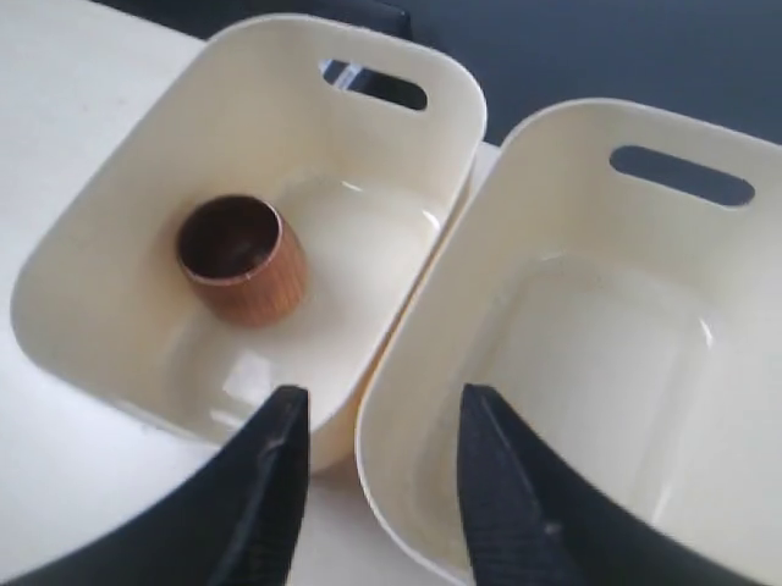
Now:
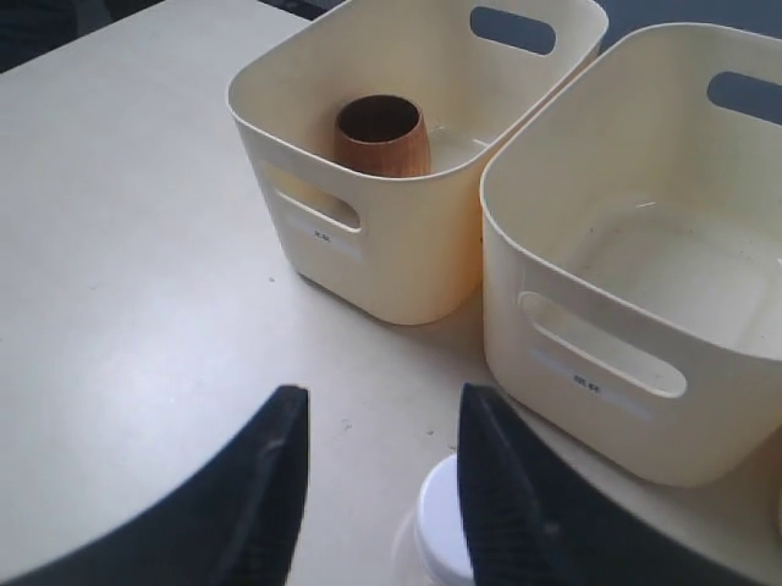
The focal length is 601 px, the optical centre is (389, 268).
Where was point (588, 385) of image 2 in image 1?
out of view
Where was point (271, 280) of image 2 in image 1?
[146, 438]
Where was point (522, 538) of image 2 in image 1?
on the gripper
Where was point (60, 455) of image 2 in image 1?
out of view
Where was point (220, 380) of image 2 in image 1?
out of view
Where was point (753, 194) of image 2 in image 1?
[665, 251]
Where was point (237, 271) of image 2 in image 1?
[102, 432]
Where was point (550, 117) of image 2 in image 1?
[432, 288]
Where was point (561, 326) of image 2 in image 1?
hidden
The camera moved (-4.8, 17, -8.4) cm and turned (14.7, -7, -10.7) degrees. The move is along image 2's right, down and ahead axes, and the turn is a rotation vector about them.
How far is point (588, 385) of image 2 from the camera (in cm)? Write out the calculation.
Match in image 1: out of view, so can't triangulate
Depth ≈ 30.0 cm
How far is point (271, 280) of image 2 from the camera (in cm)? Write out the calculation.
Match in image 1: (146, 438)
Lens distortion: small
With the camera's turn undone = (146, 438) rotated by (-14.7, 7, 10.7) degrees = (165, 561)
Shift in y = 561 − 280 = 281 px
Pixels from centre = 561 − 268 = 293 px
Depth = (focal length × move down − pixels from centre × move ahead) ÷ shift = (601 × 17 − 293 × (-8.4)) ÷ 281 = (10217 − (-2461.2)) ÷ 281 = 12678.2 ÷ 281 = 45.1 cm
